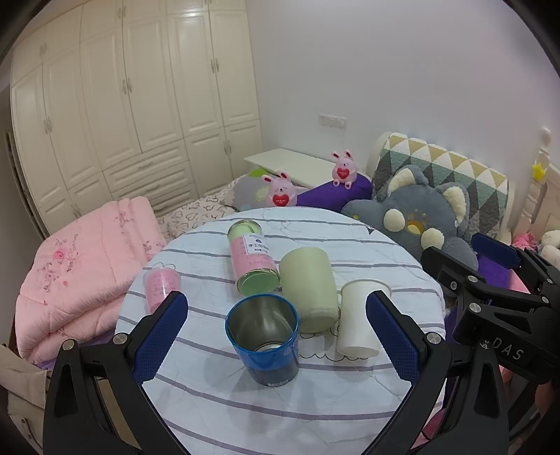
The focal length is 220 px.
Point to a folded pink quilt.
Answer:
(70, 266)

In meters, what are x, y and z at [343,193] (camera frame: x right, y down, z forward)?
(0.293, -0.161, 0.892)

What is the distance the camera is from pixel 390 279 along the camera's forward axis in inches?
12.73

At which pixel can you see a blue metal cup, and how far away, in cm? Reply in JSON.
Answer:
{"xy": [264, 339], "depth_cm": 22.5}

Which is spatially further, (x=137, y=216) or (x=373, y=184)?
(x=137, y=216)

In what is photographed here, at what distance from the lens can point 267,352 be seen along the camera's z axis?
0.506ft

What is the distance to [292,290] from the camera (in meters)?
0.273

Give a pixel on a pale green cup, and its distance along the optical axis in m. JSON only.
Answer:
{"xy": [308, 288], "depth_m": 0.263}

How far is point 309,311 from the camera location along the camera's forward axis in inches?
9.46

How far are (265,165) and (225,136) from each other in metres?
0.673

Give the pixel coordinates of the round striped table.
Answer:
[280, 420]

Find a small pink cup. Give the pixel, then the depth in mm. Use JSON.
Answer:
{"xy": [161, 285], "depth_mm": 292}

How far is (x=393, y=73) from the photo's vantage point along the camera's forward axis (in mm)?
775

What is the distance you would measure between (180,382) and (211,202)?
141.8 centimetres

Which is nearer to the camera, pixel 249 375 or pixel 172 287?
pixel 249 375

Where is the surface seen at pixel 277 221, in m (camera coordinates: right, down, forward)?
(0.004, -0.022, 0.496)

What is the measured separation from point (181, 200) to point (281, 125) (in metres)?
1.157

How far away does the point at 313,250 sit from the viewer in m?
0.304

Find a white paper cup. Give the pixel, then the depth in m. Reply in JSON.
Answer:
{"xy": [360, 320], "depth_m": 0.220}

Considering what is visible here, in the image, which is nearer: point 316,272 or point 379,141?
point 316,272

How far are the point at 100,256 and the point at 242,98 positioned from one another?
70.73 inches

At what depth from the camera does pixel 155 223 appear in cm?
107.8

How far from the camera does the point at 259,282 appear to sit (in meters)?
0.310
